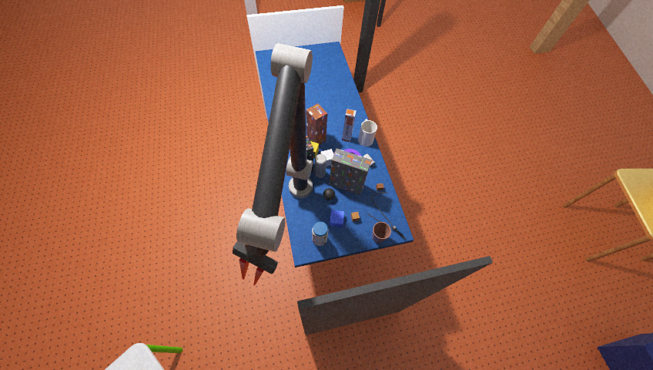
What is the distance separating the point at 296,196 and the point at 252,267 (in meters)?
0.73

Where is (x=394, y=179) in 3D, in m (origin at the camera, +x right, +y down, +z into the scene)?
(0.489, -0.036, 2.257)

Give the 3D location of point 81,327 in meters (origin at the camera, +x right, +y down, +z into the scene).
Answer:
(-1.343, 0.778, 1.722)

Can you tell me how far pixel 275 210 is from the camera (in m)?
0.75

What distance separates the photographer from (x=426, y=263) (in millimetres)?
1974

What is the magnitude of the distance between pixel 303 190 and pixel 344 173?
21.4cm

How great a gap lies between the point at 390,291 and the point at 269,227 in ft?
1.44

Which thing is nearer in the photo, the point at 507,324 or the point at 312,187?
the point at 312,187

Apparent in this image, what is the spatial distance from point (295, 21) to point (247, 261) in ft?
4.92

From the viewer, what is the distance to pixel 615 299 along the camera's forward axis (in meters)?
1.92

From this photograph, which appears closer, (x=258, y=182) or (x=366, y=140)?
(x=258, y=182)

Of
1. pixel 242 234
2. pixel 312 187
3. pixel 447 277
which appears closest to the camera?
pixel 242 234

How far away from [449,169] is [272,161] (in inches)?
73.61

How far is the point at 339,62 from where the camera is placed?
1.91 metres

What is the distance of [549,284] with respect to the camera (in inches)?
76.52

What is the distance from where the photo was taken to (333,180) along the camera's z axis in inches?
57.25

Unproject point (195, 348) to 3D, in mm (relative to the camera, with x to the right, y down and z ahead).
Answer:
(-708, 879, 1697)

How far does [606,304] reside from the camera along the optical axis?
1898 mm

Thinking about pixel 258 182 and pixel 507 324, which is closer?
pixel 258 182

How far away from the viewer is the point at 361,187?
1.42m

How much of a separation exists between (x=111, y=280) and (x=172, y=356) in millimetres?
588

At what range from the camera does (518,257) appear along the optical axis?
2019mm

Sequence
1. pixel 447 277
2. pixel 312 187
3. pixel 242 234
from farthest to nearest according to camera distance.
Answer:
pixel 312 187 > pixel 447 277 > pixel 242 234
